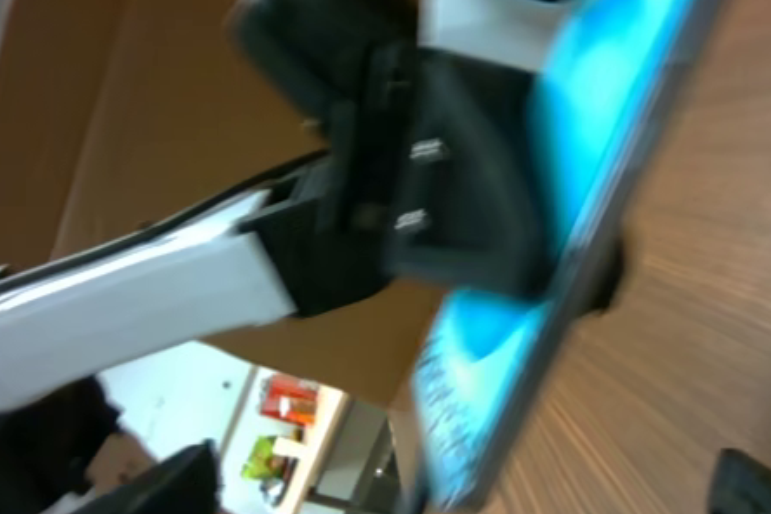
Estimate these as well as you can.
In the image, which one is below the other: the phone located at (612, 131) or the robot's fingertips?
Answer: The robot's fingertips
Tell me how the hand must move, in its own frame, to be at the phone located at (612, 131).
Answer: Right: 2.7 cm, up: 5.1 cm, forward: 3.2 cm
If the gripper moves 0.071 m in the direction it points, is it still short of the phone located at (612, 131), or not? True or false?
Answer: False
